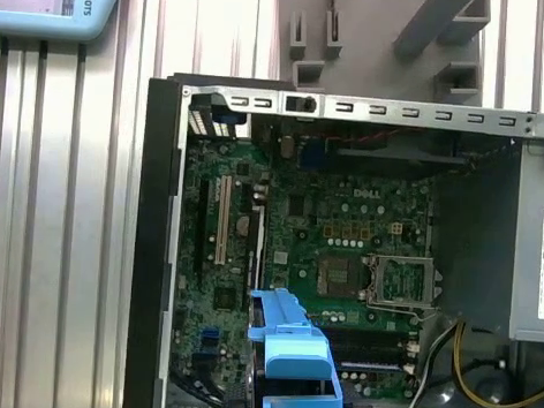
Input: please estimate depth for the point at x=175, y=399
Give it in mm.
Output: Around 434mm.
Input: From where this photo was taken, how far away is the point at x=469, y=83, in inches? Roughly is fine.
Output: Around 18in.
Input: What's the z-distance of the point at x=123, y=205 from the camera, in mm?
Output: Around 466mm.
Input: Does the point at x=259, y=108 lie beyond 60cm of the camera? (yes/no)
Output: No.
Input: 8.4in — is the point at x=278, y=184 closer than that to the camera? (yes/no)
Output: No.
